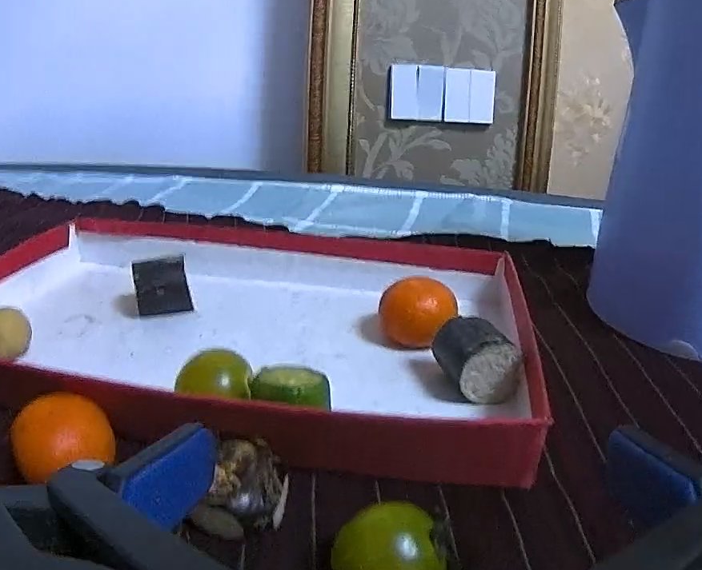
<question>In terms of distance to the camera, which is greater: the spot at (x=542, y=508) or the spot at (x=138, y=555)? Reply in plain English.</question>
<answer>I'd go with the spot at (x=542, y=508).</answer>
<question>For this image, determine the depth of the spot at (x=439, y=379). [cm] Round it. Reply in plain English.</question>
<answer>Close to 29 centimetres.</answer>
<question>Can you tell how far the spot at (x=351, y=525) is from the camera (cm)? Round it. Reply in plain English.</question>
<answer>Somewhere near 17 centimetres.</answer>
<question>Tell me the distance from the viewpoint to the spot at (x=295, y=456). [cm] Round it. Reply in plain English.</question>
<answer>Around 22 centimetres.</answer>
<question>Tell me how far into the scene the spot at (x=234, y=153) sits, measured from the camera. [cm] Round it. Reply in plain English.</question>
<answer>It's 103 centimetres away.</answer>
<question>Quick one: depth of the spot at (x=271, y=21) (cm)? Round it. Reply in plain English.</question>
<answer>About 95 centimetres.</answer>
